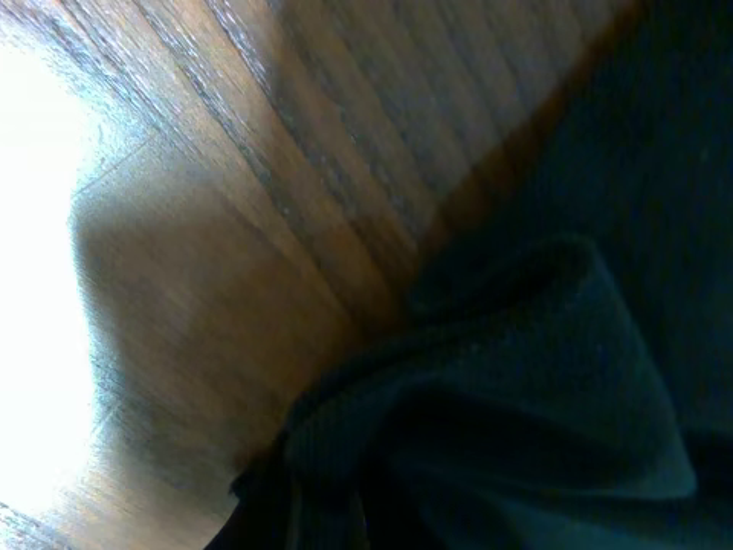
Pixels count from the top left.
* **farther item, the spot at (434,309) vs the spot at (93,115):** spot at (434,309)
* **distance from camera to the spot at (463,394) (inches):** 3.4
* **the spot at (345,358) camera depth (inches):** 3.6
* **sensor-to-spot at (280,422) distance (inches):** 3.7
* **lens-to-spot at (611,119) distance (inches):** 3.2
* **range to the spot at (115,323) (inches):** 3.0
